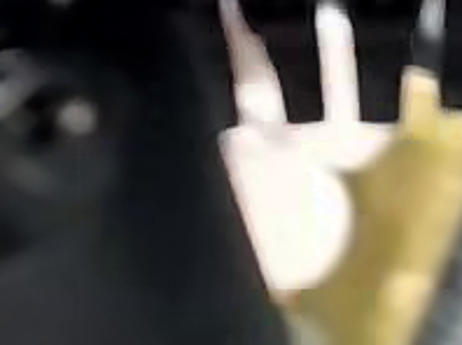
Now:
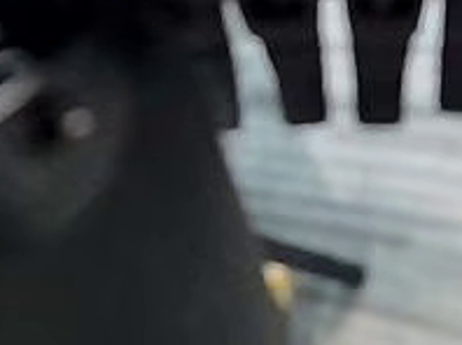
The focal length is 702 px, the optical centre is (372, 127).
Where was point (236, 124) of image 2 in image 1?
on the gripper
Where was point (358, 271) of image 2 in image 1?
out of view
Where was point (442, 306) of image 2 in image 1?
out of view
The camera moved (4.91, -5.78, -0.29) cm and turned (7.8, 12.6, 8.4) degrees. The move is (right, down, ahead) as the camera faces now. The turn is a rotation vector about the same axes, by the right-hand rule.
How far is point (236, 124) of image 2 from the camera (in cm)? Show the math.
In image 1: it moves with the camera, so can't triangulate
Estimated depth ~ 11.0 cm
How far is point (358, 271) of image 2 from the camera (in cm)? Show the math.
In image 1: out of view, so can't triangulate
Estimated depth ~ 68.4 cm
